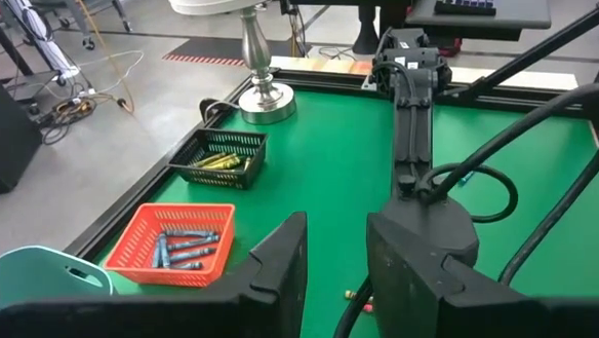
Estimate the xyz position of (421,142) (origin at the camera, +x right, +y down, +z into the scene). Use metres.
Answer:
(0.118, -0.026, 0.319)

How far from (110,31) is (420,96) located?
483.2 cm

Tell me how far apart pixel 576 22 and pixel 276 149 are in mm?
551

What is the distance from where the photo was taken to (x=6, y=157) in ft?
6.846

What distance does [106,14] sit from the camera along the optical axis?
14.769 ft

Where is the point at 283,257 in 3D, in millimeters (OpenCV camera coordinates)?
(-3, 19, 72)

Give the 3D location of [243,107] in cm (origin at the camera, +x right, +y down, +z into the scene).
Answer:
(-12.3, -13.6, 73.8)

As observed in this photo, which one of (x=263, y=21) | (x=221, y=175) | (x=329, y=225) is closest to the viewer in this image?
(x=329, y=225)

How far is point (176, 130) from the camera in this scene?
2.340 meters

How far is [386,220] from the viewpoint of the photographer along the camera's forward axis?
0.319 feet

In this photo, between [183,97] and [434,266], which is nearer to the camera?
[434,266]

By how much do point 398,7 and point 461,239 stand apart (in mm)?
918

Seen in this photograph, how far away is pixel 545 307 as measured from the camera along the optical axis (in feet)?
0.117

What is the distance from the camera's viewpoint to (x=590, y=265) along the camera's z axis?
40.2cm

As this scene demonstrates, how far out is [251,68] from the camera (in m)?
0.695

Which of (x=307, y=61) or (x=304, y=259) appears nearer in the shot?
(x=304, y=259)

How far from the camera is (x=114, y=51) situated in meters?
3.617

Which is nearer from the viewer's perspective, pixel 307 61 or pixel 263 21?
pixel 307 61

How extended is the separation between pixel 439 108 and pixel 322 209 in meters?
0.361

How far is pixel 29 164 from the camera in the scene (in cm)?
225.5

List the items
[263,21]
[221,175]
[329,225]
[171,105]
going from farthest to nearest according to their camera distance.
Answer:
1. [263,21]
2. [171,105]
3. [221,175]
4. [329,225]

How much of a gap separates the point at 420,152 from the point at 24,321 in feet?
1.032

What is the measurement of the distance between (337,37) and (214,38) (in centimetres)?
133.7
